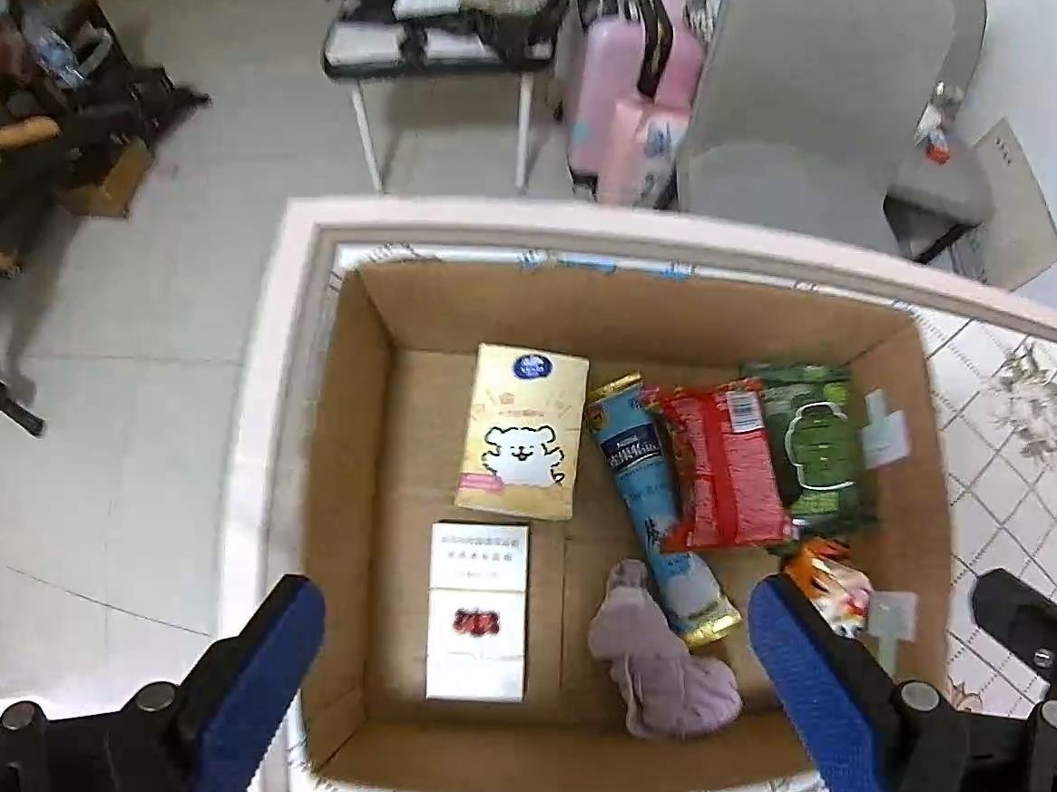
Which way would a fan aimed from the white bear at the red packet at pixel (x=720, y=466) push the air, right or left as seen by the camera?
Right

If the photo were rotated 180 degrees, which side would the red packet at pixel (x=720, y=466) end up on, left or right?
Left

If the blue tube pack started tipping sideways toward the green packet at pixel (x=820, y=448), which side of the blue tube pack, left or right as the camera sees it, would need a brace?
Right

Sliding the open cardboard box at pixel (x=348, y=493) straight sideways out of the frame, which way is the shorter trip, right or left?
Left

